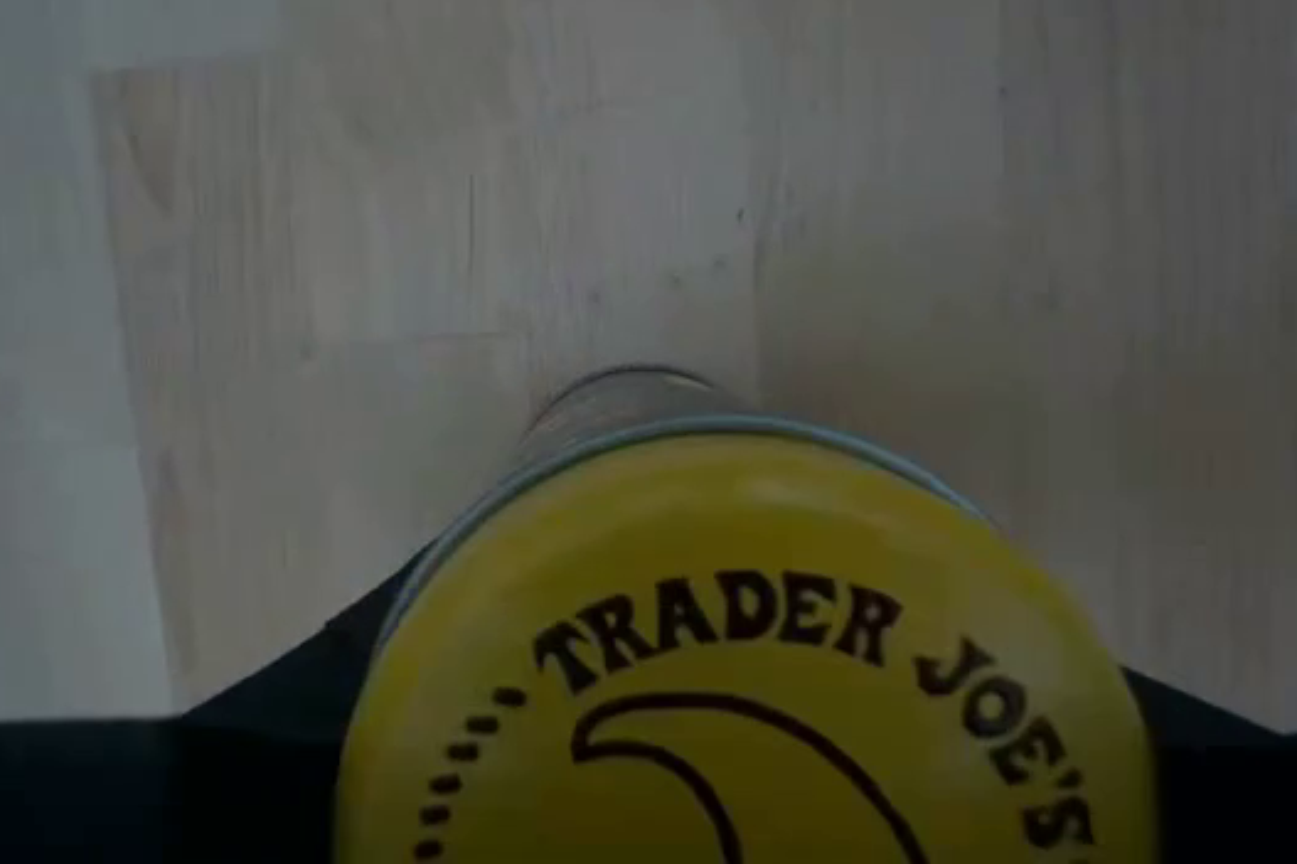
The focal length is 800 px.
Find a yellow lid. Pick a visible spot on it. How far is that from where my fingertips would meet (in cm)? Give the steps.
Where the fingertips would meet: at (661, 560), depth: about 10.9 cm
Yellow lid: at (732, 663), depth: about 4.8 cm
Ahead = object depth - fingertip depth = 4.8 - 10.9 = -6.1 cm
Right of the fingertips: about -0.2 cm
Down from the fingertips: about -0.4 cm
Straight-line distance = sqrt(ahead^2 + right^2 + down^2) = sqrt((-6.1)^2 + (-0.2)^2 + (-0.4)^2) = 6.1 cm
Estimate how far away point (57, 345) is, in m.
0.169
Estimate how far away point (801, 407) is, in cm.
14.5
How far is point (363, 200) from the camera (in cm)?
15.4
